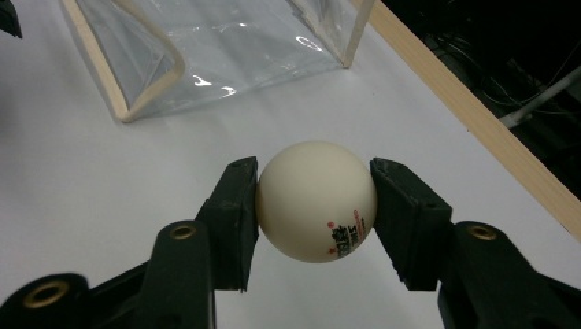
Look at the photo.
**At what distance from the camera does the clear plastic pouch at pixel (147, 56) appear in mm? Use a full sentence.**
The camera sees the clear plastic pouch at pixel (147, 56) at a depth of 284 millimeters.

